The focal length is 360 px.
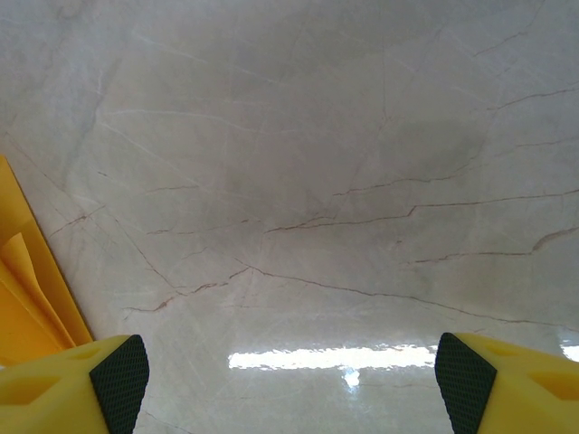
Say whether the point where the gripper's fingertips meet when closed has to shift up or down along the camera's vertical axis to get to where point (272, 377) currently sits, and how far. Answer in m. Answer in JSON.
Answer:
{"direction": "down", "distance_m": 0.026}

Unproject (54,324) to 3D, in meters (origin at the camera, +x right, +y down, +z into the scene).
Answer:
(-0.110, 0.050, 0.168)

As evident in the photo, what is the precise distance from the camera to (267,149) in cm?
12.3

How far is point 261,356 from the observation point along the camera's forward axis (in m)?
0.137

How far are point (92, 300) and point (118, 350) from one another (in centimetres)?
9.9

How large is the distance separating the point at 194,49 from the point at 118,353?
0.336 ft

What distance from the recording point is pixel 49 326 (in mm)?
170

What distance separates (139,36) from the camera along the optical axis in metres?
0.133

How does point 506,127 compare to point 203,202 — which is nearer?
point 506,127

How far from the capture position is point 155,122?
13.7cm

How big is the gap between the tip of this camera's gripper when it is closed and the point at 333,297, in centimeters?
3.5

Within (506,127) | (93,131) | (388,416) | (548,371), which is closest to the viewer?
(548,371)

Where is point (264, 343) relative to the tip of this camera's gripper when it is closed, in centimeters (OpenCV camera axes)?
(-0.9, 1.3, 4.3)

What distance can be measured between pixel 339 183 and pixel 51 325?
6.06 inches

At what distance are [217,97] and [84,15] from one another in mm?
69

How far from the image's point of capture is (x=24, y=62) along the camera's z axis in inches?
6.11

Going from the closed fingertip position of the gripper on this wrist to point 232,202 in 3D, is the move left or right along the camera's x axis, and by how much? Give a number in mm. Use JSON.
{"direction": "left", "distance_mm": 21}

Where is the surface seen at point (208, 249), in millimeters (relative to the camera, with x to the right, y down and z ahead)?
(-30, 12, 137)

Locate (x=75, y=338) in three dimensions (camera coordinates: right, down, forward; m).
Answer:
(-0.099, 0.057, 0.166)

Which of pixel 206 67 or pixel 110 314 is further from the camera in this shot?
pixel 110 314

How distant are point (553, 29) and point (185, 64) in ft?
0.366

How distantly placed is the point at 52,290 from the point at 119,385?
4.42 inches

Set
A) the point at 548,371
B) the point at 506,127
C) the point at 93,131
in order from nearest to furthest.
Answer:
the point at 548,371 → the point at 506,127 → the point at 93,131

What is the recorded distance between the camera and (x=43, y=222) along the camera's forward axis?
0.167 metres

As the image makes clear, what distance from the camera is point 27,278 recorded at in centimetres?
17.1

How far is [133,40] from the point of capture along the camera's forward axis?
0.134 meters

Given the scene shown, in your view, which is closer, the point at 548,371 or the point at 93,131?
the point at 548,371
